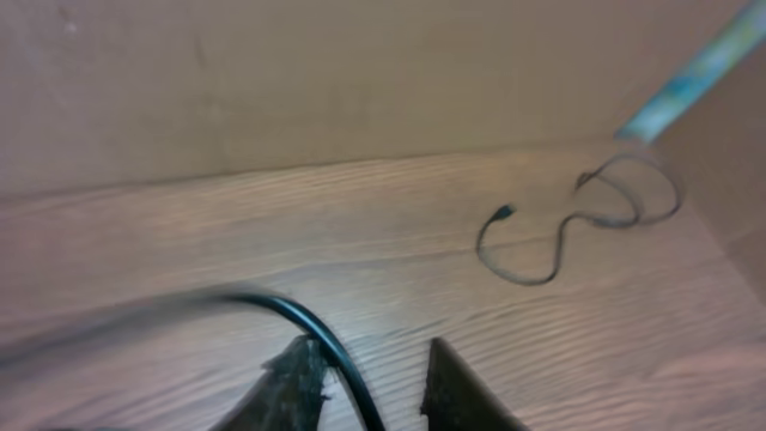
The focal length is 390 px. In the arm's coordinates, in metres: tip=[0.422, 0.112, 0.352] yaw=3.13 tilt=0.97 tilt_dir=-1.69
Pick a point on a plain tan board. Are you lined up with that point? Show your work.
Plain tan board: pixel (211, 87)
Where the gripper would land if lowered straight down: (325, 420)
Error right in the picture ≈ -0.153 m
Error up in the picture ≈ 0.312 m
Picture right, in the arm's axes = (cos(yaw), sin(yaw)) = (cos(3.13), sin(3.13)) = (-1.000, 0.012)
Picture up, in the arm's axes = (-sin(yaw), cos(yaw)) = (-0.012, -1.000)
Move = error right × picture right + error up × picture up = -0.153 × (-1.000, 0.012) + 0.312 × (-0.012, -1.000) = (0.149, -0.314) m
Target = tip + move = (0.422, 0.112) + (0.149, -0.314) = (0.571, -0.202) m
Length of the move = √(0.149² + (-0.314)²) = 0.348 m
Lined up (within 0.02 m)? 0.348 ≥ 0.02, so no
